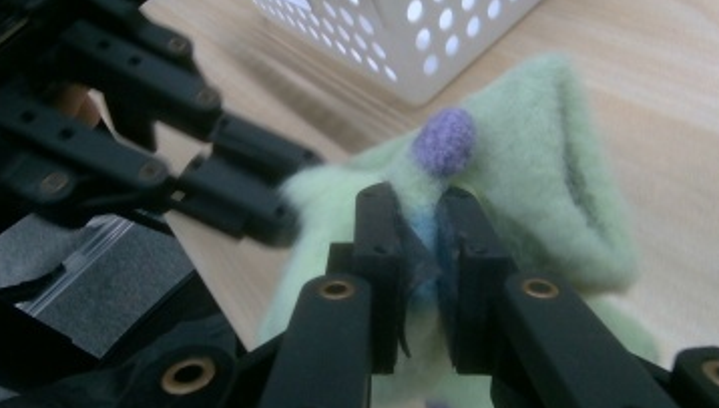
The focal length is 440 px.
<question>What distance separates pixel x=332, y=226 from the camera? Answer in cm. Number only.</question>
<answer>10.6</answer>
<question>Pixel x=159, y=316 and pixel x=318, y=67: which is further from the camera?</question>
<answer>pixel x=159, y=316</answer>
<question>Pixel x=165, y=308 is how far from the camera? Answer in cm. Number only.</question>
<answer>46.0</answer>
